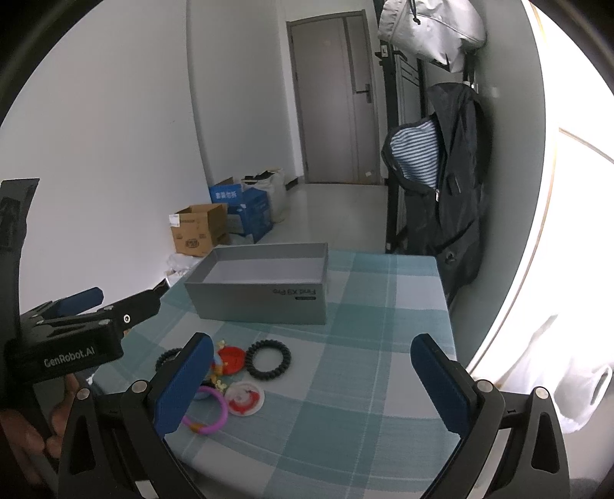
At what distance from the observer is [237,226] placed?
1.379 m

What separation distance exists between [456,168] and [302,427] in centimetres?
44.3

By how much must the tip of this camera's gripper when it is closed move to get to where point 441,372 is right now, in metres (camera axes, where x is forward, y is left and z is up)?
(-0.058, -0.046, -0.002)

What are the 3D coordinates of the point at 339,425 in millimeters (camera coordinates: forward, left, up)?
(172, -22, -138)

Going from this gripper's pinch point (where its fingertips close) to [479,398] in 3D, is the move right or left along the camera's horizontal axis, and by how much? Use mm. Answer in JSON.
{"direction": "right", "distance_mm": 53}

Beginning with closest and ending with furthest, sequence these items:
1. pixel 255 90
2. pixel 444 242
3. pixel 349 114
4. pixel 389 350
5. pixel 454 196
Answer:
pixel 389 350 → pixel 454 196 → pixel 444 242 → pixel 255 90 → pixel 349 114

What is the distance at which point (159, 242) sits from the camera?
1017 mm

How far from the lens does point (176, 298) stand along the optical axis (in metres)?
0.346

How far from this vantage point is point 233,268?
366 mm

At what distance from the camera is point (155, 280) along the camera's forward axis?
3.316ft

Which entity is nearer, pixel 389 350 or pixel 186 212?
pixel 389 350

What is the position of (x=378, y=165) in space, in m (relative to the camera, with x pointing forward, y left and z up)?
(2.233, -0.670, 1.042)

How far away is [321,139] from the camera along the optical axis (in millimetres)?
2275

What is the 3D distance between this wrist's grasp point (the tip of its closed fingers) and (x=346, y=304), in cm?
18.4

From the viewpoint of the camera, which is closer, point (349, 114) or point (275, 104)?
point (275, 104)

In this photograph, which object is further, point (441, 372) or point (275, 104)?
point (275, 104)

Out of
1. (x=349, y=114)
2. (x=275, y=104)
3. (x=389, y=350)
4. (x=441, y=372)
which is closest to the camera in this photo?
(x=441, y=372)

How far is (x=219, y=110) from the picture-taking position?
1.250 meters

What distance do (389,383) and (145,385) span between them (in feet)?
0.680

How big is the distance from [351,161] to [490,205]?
219.7cm

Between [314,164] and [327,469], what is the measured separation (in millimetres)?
2656

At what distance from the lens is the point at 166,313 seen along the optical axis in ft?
1.033

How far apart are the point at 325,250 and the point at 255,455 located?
0.833ft

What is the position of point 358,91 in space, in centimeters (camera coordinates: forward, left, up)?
(185.1, -44.4, 172.8)

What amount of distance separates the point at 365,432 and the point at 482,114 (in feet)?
1.716

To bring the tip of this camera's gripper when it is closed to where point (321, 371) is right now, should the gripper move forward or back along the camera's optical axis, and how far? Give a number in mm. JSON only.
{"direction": "forward", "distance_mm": 96}

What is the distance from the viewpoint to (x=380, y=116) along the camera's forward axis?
192.4 cm
